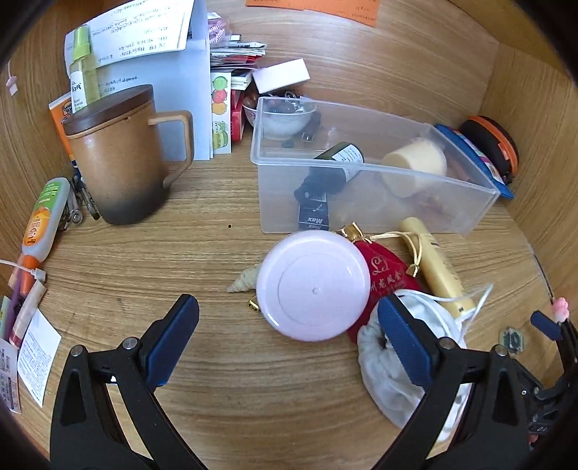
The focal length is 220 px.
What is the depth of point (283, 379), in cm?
11.3
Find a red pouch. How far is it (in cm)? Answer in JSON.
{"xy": [388, 273], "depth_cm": 14.8}
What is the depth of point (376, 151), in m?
0.29
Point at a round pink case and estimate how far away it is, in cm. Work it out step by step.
Location: (313, 286)
Endpoints: (256, 285), (370, 285)
Apparent size = 370 - 256 = 114 px
Physical size: about 6.0 cm
Depth = focal length * physical size / apparent size = 220 * 6.0 / 114 = 11.6 cm
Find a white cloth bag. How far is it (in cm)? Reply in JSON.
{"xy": [383, 365], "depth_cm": 9.5}
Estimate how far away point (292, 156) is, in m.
0.28
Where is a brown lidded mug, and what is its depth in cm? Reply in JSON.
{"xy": [123, 159], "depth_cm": 12.9}
